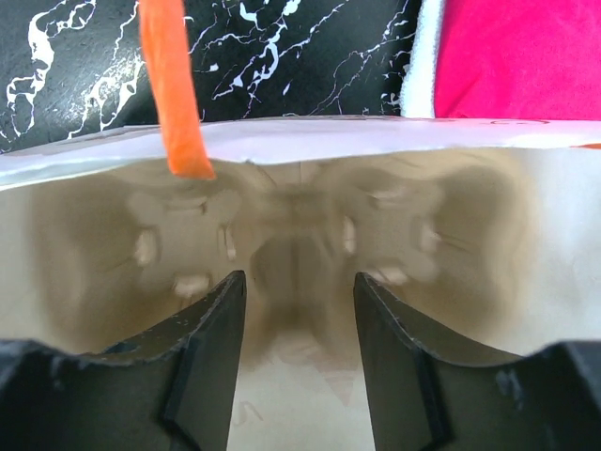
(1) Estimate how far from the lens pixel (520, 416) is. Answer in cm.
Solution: Pixel (520, 416) sits about 4.1 centimetres away.
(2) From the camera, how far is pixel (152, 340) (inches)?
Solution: It's roughly 3.1 inches from the lens.
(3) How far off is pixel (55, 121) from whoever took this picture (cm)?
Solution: Roughly 27.8 centimetres from the viewpoint.
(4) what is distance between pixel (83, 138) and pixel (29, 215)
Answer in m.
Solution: It's about 0.185 metres.
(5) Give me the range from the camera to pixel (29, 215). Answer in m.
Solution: That's 0.128 metres.
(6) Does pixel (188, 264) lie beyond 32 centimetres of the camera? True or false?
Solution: False.
